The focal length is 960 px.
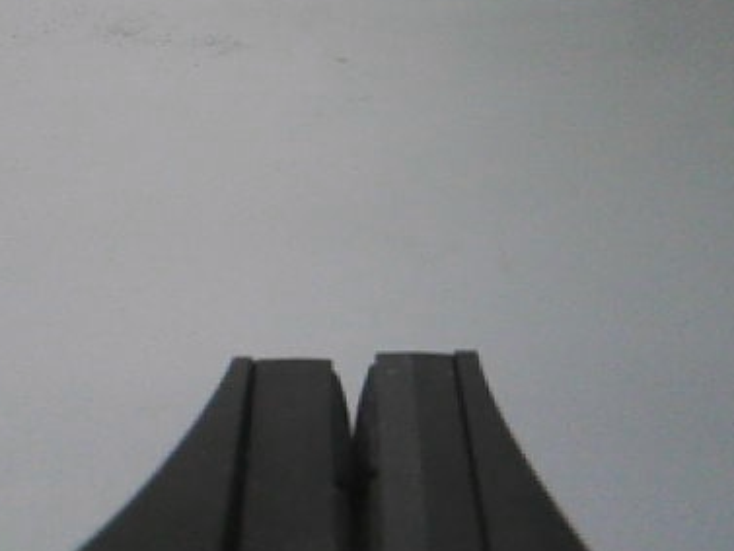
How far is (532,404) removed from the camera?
52.93 inches

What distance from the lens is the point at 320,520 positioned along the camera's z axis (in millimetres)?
114

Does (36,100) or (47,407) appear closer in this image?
(47,407)

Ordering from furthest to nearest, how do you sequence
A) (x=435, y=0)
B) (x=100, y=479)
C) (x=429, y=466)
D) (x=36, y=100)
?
(x=435, y=0) → (x=36, y=100) → (x=100, y=479) → (x=429, y=466)

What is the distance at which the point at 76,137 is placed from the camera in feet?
5.957

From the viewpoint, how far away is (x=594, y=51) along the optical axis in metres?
2.261

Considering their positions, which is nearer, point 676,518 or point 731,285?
point 676,518

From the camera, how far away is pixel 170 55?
211.9 cm

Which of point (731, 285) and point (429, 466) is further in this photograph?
point (731, 285)

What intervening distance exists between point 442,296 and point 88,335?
0.532 metres

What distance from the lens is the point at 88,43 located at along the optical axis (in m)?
2.143

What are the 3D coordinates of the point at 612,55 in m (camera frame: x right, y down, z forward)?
(0.582, -0.522, 2.258)

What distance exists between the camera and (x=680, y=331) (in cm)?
147.9

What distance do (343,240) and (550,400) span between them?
17.67 inches

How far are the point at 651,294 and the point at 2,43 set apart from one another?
4.906 ft

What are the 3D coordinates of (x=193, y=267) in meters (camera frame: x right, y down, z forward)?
(-0.274, -0.013, 1.525)

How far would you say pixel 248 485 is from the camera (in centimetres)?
11.8

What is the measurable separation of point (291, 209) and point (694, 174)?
782 mm

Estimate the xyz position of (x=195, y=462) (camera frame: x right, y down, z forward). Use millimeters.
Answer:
(-21, 23, 120)

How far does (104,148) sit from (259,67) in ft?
1.512

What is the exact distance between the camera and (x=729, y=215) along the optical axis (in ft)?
5.707

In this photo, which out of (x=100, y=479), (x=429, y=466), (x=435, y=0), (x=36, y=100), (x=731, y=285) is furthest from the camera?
(x=435, y=0)

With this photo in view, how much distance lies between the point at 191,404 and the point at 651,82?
137.8 cm
